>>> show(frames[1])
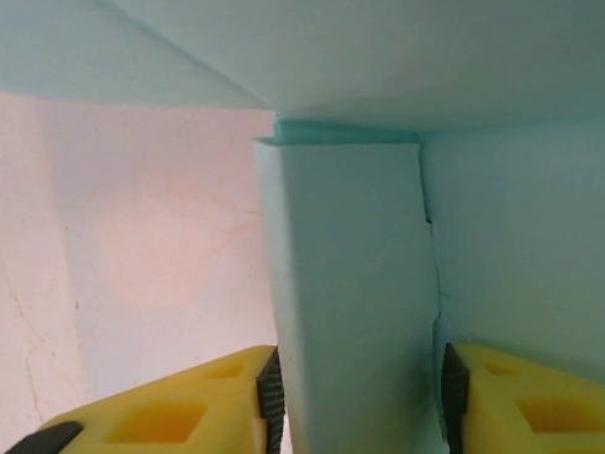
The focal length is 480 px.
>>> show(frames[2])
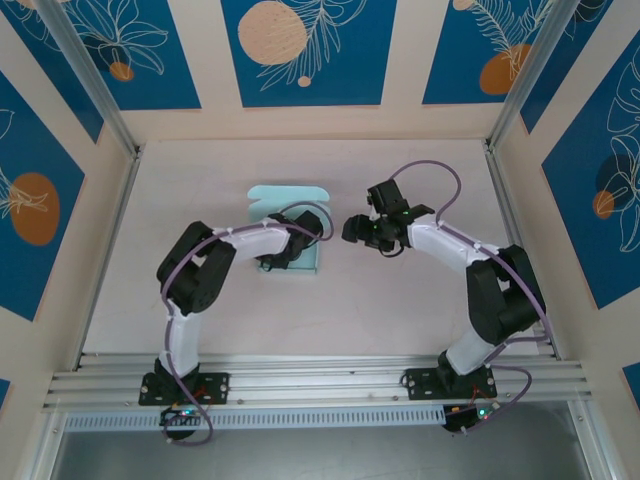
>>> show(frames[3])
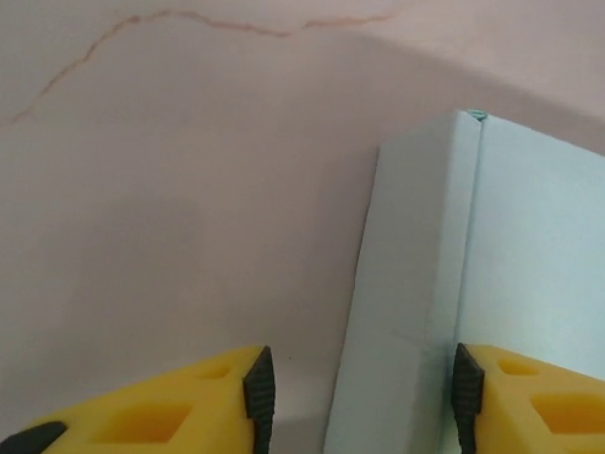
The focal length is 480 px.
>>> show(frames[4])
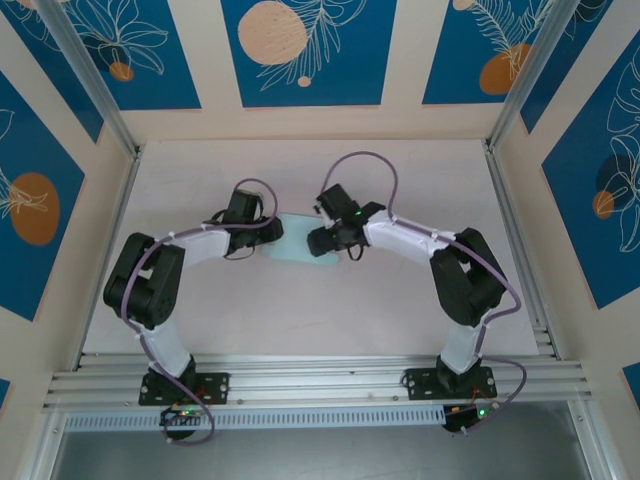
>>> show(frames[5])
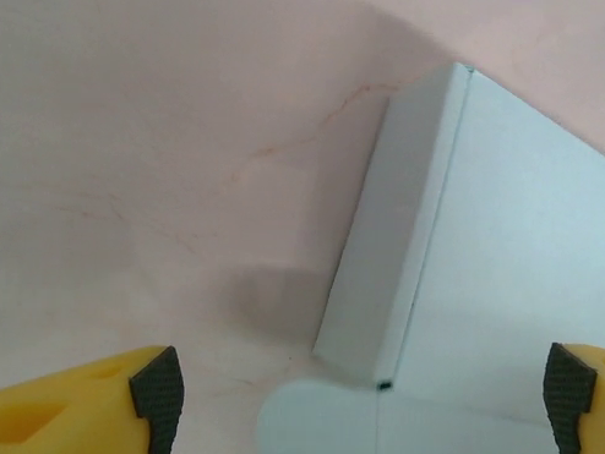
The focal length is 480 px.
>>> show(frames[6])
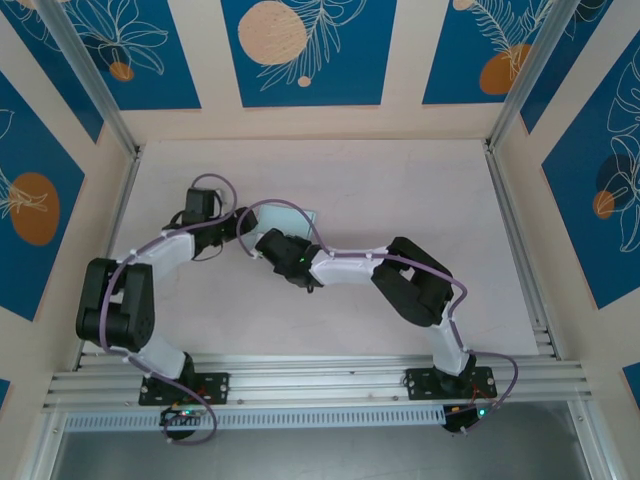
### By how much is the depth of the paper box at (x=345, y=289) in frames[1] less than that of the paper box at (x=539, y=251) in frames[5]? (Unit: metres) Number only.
0.08

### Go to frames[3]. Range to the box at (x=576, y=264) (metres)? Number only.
0.11

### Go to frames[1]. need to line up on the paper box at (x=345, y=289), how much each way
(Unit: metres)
0.00 left, 0.02 up

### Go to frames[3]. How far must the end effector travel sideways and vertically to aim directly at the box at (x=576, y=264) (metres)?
0.05 right, 0.01 up

